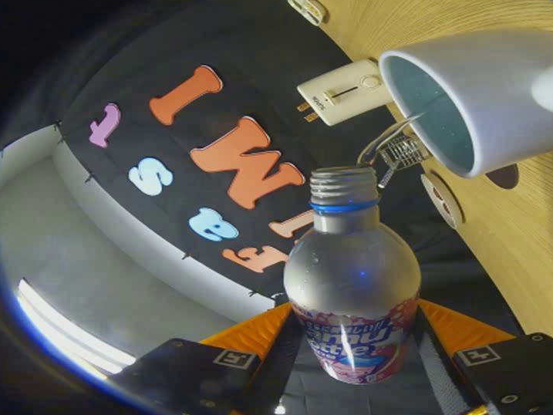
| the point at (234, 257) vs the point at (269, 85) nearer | The point at (269, 85) |
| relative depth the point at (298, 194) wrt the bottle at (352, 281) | 94.6 centimeters |
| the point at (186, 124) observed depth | 79.3 centimeters |
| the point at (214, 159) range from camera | 90.1 centimeters |
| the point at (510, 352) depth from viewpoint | 4.3 centimeters |
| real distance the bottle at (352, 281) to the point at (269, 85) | 77.0 centimeters |
